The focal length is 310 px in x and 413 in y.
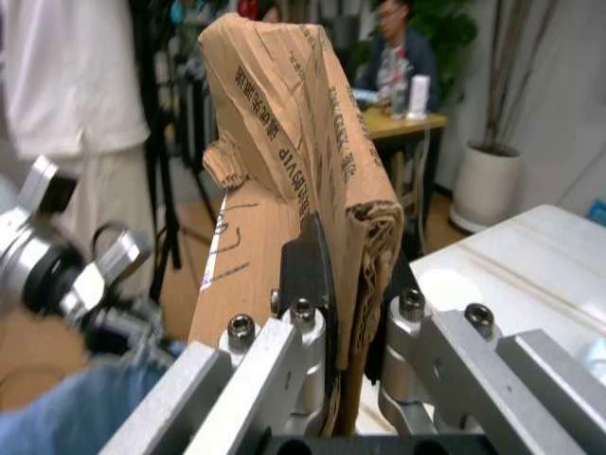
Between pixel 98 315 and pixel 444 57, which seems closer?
pixel 98 315

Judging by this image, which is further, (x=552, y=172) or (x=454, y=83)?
(x=454, y=83)

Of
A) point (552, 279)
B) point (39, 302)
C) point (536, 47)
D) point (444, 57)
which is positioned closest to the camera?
point (39, 302)

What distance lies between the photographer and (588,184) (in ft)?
6.506

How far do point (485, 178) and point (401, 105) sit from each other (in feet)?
3.110

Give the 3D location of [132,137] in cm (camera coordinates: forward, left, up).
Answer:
(72.8, 40.4, 16.5)

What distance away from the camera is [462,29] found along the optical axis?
7.438 ft

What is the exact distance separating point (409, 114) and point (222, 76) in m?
1.604

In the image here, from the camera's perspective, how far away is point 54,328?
1468mm

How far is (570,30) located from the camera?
1973 mm

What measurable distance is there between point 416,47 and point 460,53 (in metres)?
0.846

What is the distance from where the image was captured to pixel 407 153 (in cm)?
226.5

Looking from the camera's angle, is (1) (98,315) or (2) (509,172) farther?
(2) (509,172)

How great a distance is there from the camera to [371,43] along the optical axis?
7.482ft

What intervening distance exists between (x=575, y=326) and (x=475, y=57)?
8.278 ft

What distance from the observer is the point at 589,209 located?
199.4 cm

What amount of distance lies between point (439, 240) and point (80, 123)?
2.232m

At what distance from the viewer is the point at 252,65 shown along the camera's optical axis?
0.177m

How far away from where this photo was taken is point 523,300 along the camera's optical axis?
1.683 feet

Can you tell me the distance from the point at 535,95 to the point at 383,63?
1.112m

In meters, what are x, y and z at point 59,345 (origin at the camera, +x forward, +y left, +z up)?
(1.400, 1.116, -0.399)

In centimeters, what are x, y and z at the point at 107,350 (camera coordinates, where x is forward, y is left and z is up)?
(34.3, 21.8, -10.2)

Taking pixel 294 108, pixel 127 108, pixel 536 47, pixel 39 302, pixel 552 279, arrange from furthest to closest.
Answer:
1. pixel 536 47
2. pixel 127 108
3. pixel 552 279
4. pixel 39 302
5. pixel 294 108
